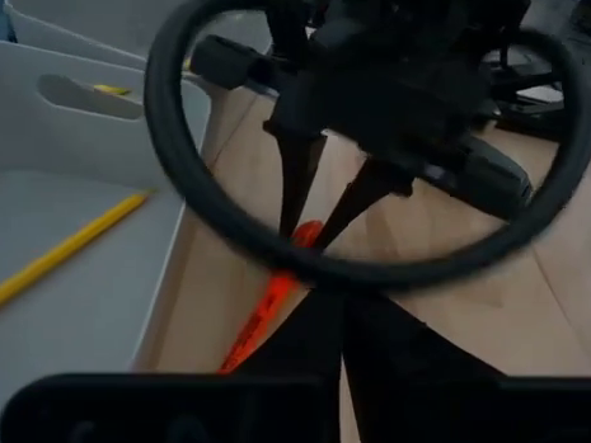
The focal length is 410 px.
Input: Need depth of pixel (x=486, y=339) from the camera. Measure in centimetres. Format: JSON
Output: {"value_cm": 24.6}
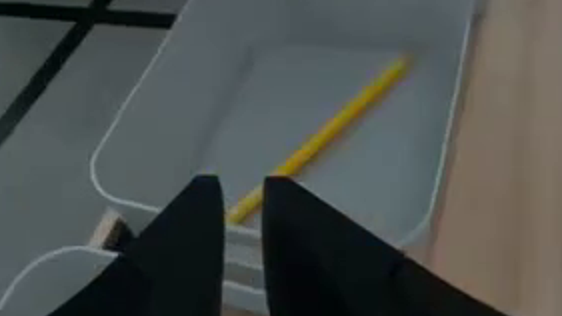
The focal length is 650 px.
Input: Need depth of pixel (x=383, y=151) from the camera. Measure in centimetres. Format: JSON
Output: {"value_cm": 35.1}
